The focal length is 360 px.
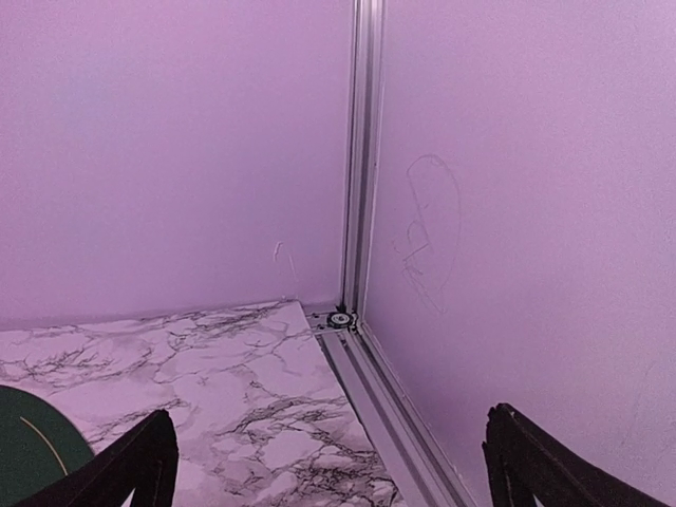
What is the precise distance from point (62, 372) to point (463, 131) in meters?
0.522

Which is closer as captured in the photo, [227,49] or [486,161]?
[486,161]

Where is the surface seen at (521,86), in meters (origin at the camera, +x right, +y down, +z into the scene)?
(0.134, -0.115, 0.212)

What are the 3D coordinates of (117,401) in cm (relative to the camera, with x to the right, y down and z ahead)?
(-23.4, 16.7, 33.2)

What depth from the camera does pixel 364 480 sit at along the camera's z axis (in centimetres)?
27.3

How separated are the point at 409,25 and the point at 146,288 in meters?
0.478

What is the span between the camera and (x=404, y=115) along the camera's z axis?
37.8cm

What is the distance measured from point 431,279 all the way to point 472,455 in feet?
0.600

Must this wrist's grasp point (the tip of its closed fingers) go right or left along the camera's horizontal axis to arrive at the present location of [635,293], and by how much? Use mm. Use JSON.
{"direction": "right", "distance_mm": 164}

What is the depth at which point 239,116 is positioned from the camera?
0.424 m

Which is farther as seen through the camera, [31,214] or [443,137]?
[31,214]

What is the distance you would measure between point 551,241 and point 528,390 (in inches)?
4.45

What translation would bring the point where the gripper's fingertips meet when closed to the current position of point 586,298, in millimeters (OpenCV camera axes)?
(154, -23, 87)

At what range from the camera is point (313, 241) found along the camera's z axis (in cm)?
52.4

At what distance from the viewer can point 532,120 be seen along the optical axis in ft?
0.686

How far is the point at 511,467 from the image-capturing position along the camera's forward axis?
78 mm

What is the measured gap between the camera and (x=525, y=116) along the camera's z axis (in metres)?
0.214

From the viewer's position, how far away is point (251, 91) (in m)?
0.415

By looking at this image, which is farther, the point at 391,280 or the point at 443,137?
the point at 391,280

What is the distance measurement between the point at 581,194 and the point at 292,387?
0.333m

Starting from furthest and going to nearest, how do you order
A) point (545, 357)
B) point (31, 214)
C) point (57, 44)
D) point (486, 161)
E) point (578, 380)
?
1. point (31, 214)
2. point (57, 44)
3. point (486, 161)
4. point (545, 357)
5. point (578, 380)

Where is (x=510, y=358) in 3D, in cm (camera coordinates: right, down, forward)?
(14.1, 8.4, 25.1)

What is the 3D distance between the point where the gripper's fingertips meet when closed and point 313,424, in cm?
26.9

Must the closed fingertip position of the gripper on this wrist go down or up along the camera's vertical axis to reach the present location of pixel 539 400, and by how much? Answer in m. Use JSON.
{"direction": "down", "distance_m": 0.057}

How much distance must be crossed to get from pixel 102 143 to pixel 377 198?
0.362 meters

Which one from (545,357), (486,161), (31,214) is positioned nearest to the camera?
(545,357)

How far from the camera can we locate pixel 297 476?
0.275 meters
